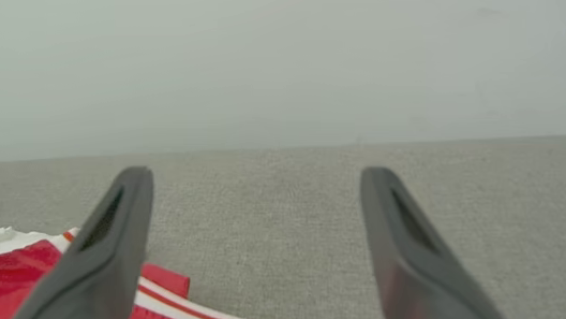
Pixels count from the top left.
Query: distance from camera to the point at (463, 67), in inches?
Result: 24.9
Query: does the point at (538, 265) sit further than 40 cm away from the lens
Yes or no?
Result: No
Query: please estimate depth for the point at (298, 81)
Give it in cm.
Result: 65.4
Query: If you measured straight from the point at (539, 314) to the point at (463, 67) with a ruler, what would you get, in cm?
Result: 39.2
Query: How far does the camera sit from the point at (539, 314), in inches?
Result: 11.8
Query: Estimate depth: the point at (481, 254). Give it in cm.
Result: 34.6
